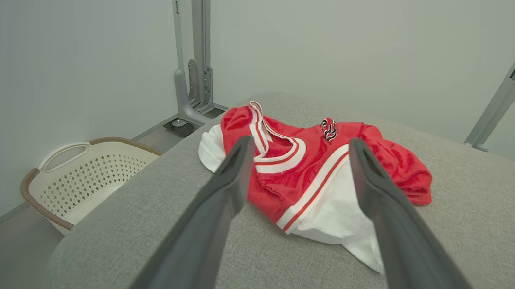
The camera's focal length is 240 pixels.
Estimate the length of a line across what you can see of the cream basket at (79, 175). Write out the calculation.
True size ≈ 22.8 cm
Opposite edges: (37, 211), (124, 138)
Size in pixels = sqrt((124 - 37)^2 + (211 - 138)^2) = 114 px
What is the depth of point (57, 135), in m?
0.492
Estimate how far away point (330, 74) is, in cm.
75.3
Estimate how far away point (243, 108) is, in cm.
35.1
